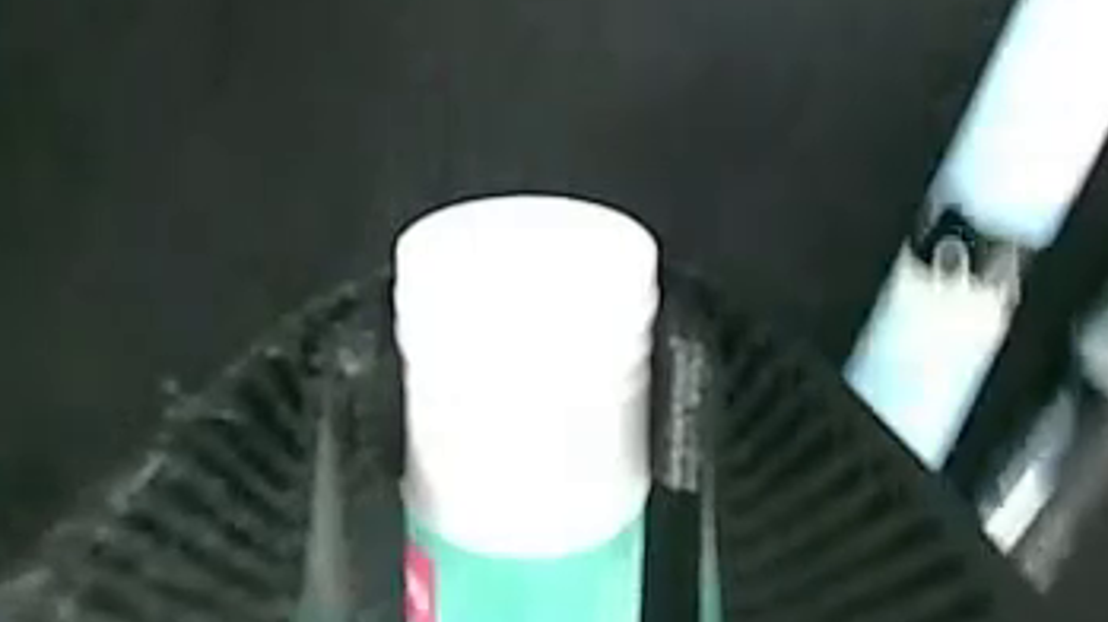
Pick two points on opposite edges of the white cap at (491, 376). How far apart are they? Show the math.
Real size ≈ 2.1 cm
Opposite edges: (404, 376), (646, 376)
Apparent size = 646 - 404 = 242 px
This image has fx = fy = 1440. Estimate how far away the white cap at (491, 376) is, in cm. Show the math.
Depth = focal length · real size / apparent size = 1440 · 2.1 / 242 = 12.5 cm
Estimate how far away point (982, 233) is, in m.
0.14
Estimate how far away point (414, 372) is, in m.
0.12
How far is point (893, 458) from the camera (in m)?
0.11
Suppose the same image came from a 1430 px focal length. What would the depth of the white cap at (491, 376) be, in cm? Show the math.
Depth = focal length · real size / apparent size = 1430 · 2.1 / 242 = 12.4 cm
